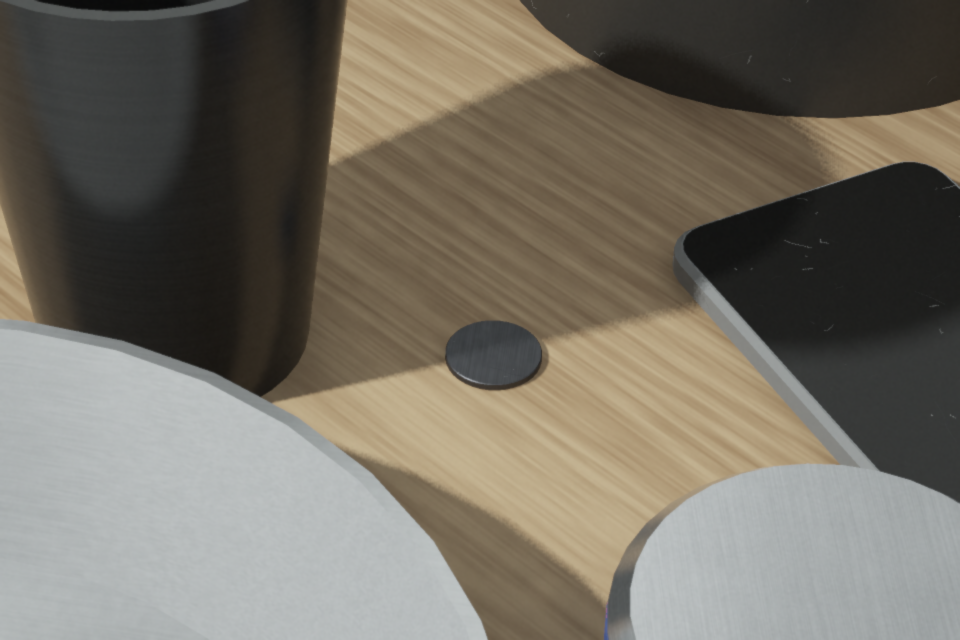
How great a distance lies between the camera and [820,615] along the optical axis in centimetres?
43.5

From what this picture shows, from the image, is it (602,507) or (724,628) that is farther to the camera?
(602,507)

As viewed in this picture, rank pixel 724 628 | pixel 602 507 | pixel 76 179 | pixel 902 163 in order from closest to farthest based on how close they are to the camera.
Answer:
pixel 724 628 → pixel 76 179 → pixel 602 507 → pixel 902 163

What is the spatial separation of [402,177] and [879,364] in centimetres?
13.1

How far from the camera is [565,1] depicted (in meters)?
0.624

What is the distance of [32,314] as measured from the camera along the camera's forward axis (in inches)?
21.53

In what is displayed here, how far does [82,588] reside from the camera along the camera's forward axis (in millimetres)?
478

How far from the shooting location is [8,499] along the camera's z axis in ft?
1.580

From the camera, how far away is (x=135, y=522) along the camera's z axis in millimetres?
474

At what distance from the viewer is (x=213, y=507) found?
466 mm

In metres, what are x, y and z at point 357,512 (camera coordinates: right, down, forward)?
(-0.023, 0.036, 0.445)

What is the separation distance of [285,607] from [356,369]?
0.090 m

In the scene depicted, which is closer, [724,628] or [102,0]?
[724,628]

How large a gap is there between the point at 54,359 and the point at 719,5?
205 mm

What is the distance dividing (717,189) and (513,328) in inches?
2.96

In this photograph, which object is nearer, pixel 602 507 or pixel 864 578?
pixel 864 578

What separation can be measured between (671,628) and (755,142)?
20.0cm

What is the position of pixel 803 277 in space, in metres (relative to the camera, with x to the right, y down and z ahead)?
(0.075, -0.010, 0.549)

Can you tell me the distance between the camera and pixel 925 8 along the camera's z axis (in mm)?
591

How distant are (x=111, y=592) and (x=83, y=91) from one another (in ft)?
0.333

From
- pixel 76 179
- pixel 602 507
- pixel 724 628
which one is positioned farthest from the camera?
pixel 602 507

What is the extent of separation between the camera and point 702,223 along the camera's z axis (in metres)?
0.577

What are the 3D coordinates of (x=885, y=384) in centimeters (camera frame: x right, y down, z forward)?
(8.9, 1.4, 52.2)
